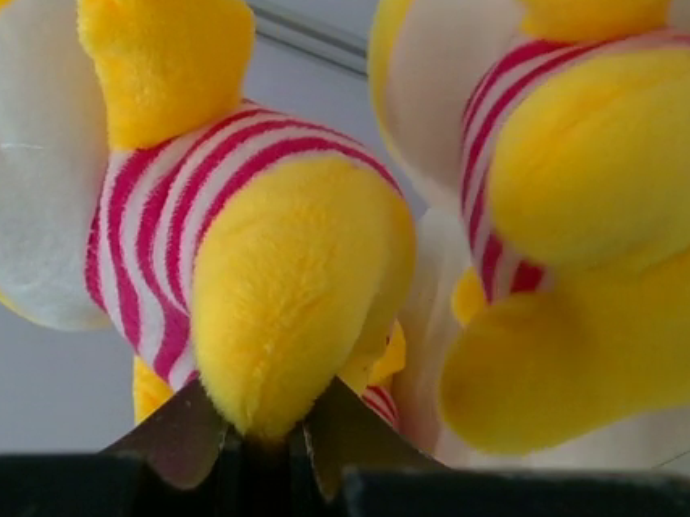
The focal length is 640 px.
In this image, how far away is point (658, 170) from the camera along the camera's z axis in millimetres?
102

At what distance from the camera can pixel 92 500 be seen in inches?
1.26

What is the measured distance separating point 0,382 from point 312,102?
1.324 ft

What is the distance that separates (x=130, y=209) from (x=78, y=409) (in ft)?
1.558

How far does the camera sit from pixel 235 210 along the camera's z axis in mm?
99

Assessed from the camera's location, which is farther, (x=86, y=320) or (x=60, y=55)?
(x=86, y=320)

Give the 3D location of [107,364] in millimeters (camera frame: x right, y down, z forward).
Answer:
(-215, 96, 556)

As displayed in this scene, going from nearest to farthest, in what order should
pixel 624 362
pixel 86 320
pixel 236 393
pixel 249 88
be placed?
pixel 236 393
pixel 624 362
pixel 86 320
pixel 249 88

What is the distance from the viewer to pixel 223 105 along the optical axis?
13.3 cm

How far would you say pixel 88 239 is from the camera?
0.468 feet

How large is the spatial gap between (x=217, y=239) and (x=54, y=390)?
20.14 inches

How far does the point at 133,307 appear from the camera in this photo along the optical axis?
13.6 centimetres

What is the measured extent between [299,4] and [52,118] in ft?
1.786

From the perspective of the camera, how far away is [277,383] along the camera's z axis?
88 millimetres

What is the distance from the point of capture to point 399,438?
3.28 inches

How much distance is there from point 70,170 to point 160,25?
41 mm

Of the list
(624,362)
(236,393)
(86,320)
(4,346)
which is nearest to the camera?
(236,393)

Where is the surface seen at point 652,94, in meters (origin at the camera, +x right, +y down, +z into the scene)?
(0.048, -0.026, 0.103)

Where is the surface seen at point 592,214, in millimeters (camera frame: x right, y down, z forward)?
(39, -7, 103)

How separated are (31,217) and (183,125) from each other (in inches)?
1.74

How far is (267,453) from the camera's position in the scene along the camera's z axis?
0.092 m

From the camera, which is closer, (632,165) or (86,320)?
(632,165)

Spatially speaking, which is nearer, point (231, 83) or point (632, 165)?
point (632, 165)
